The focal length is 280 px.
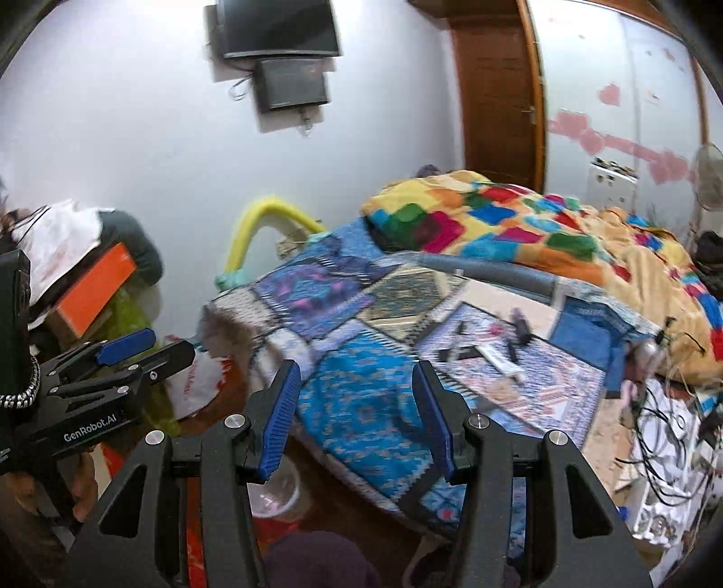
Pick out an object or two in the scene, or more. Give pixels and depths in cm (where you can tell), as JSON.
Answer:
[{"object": "orange box", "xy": [97, 285]}, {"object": "pale liner", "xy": [277, 493], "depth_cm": 61.8}]

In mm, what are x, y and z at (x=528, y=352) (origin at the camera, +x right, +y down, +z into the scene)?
(285, 86, 382)

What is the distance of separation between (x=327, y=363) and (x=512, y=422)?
11.81 inches

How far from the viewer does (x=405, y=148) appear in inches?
74.38

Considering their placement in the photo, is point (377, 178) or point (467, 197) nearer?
point (467, 197)

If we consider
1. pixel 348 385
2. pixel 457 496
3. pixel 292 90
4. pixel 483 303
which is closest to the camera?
pixel 457 496

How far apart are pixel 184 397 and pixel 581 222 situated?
5.353ft

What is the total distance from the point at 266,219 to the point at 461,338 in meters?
1.109

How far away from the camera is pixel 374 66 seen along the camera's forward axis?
1375 millimetres

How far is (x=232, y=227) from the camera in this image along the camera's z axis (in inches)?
45.32

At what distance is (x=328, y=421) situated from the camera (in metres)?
0.405

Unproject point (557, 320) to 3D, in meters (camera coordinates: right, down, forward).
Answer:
(0.382, 0.040, 0.418)

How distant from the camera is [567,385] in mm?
313

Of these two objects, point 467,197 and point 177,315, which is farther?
point 177,315

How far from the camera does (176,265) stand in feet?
3.297

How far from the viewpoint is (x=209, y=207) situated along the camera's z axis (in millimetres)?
1040

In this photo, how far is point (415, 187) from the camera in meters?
0.901

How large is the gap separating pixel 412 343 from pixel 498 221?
54.9cm
